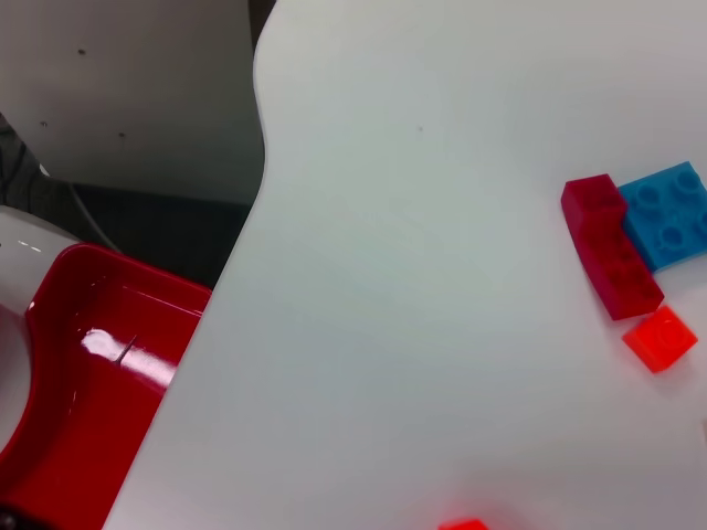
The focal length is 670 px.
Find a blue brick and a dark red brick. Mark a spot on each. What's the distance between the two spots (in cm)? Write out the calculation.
Blue brick: pixel (671, 212), depth ≈ 23.0 cm
Dark red brick: pixel (608, 246), depth ≈ 22.6 cm
Offset in the image plane ≈ 2.6 cm
Depth offset = 23.0 - 22.6 = 0.4 cm
Distance = √(offset in the image plane² + depth offset²) = √(2.6² + 0.4²) = 2.6 cm
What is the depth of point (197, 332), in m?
0.219
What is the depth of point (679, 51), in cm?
26.3
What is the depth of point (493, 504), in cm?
20.8
